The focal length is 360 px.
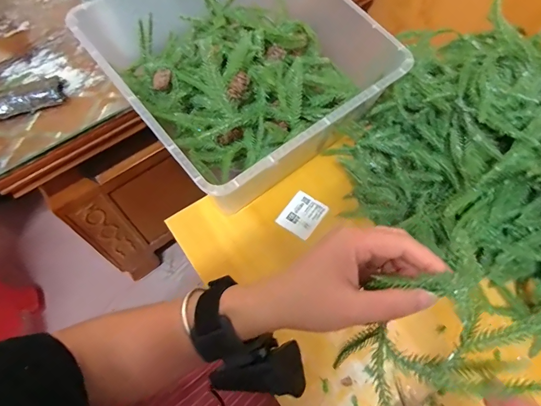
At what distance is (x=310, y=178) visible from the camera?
1.685 feet

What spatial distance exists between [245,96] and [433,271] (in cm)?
28.1

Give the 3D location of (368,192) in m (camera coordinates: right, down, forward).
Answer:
(0.121, -0.013, 0.446)

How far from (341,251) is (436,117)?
0.29m

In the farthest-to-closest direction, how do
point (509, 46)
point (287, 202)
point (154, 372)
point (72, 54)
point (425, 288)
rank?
point (72, 54) → point (287, 202) → point (509, 46) → point (154, 372) → point (425, 288)

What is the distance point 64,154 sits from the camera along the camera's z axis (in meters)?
0.55

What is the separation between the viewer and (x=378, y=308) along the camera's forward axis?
0.746ft

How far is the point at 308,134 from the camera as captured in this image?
1.230ft

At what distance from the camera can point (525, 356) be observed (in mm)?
390

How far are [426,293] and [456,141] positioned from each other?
251 millimetres

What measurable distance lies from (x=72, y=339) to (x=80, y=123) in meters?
0.36

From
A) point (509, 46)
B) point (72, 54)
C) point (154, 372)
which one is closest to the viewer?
point (154, 372)

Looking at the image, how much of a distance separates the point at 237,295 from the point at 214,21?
414 millimetres

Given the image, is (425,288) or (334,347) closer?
(425,288)

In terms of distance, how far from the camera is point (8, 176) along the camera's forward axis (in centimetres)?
51.8

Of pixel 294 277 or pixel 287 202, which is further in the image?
pixel 287 202

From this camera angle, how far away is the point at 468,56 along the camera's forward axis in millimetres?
402

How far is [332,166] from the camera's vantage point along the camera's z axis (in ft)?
1.72

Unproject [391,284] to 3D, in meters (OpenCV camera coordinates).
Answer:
(0.076, 0.051, 0.227)

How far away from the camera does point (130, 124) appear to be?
590 mm

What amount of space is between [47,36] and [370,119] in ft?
1.89

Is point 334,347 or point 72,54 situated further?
point 72,54

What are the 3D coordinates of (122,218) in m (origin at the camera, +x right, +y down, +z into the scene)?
(-0.305, 0.032, 0.758)
